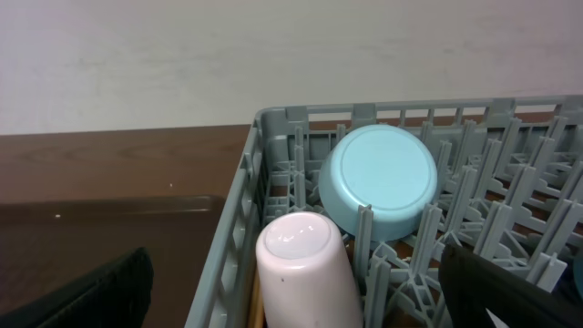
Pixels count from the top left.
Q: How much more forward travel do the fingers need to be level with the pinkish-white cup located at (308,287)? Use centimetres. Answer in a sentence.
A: For the fingertips to be even with the pinkish-white cup located at (308,287), the arm must advance 5.4cm.
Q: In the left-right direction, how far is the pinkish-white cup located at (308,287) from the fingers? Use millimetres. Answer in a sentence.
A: The lateral offset of the pinkish-white cup located at (308,287) from the gripper fingertips is 11mm right.
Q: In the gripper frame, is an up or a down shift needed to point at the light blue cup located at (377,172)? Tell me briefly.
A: Shift down.
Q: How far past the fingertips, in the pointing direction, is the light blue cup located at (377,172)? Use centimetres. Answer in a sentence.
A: The fingertips would draw even with the light blue cup located at (377,172) after a forward move of 16.8cm.
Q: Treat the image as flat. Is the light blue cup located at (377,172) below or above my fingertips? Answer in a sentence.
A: The light blue cup located at (377,172) appears above the fingertips in the image.
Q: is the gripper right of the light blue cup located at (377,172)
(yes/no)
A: no
